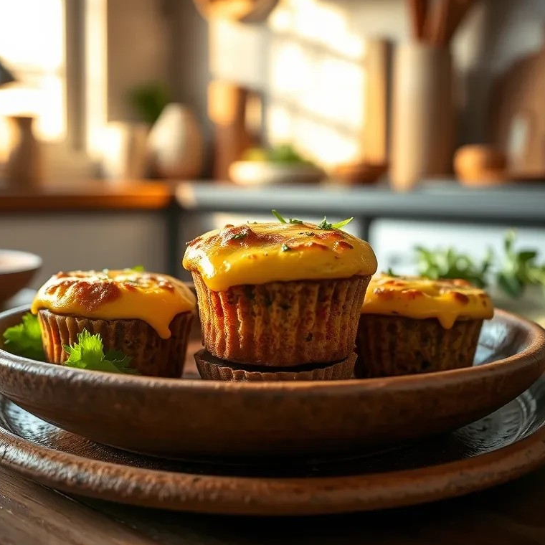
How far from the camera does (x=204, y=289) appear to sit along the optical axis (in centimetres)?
70

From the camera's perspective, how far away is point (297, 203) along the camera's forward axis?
9.05ft

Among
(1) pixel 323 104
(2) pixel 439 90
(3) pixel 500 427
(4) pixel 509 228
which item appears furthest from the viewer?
(1) pixel 323 104

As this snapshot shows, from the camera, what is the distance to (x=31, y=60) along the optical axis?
12.0 ft

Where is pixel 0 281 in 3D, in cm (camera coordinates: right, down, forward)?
(-35, 1, 104)

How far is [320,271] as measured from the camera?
62cm

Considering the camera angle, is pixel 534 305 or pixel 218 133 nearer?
pixel 534 305

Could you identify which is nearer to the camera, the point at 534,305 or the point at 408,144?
the point at 534,305

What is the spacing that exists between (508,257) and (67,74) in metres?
3.06

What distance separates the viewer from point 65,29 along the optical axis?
3.73 meters

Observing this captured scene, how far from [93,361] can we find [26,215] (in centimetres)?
238

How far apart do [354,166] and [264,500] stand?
8.01ft

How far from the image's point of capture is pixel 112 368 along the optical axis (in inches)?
22.7

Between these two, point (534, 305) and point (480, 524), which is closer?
point (480, 524)

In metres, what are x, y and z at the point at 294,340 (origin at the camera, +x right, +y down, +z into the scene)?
(0.02, 0.05, 0.65)

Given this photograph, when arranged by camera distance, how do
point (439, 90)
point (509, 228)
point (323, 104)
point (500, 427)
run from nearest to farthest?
point (500, 427) < point (509, 228) < point (439, 90) < point (323, 104)

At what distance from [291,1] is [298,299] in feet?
10.3

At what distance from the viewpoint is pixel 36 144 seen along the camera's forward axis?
3118 mm

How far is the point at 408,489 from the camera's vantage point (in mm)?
437

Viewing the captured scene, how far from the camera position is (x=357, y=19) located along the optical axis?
3320 mm

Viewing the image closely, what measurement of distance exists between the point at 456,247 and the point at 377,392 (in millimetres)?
1999

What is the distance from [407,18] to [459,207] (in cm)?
119

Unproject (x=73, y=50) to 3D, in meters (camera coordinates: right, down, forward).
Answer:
(-0.95, -1.05, 3.77)
